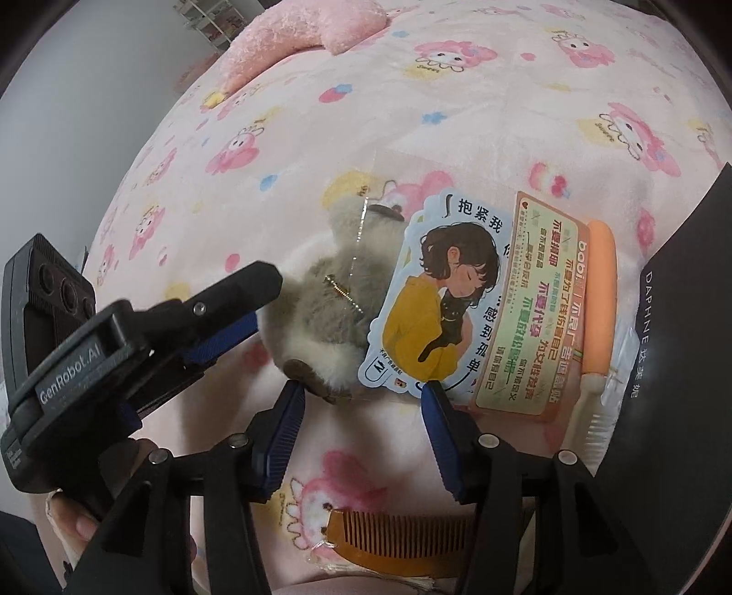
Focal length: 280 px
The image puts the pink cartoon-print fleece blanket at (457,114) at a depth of 164 millimeters.
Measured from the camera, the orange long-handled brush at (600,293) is 105 millimeters away.
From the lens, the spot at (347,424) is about 149 millimeters away.
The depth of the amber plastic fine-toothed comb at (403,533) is 119 millimeters.
